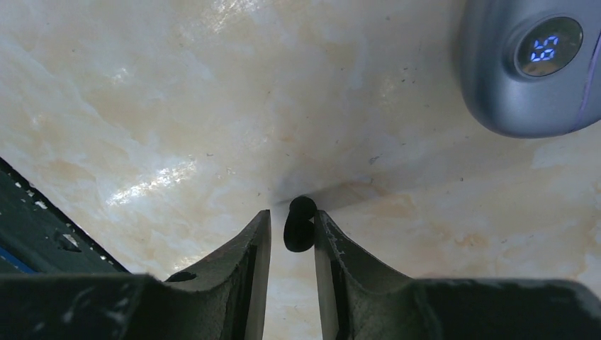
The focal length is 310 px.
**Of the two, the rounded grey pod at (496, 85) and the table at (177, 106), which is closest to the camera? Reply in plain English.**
The closer one is the rounded grey pod.

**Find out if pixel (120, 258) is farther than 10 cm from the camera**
Yep.

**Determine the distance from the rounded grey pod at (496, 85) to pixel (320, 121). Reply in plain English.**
They're about 6.3 cm apart.

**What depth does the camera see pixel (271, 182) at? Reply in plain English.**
The camera is 14.9 cm from pixel (271, 182).

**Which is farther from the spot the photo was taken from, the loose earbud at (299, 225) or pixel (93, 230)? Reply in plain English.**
That's pixel (93, 230).

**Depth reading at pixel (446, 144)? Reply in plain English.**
Approximately 12.7 cm.

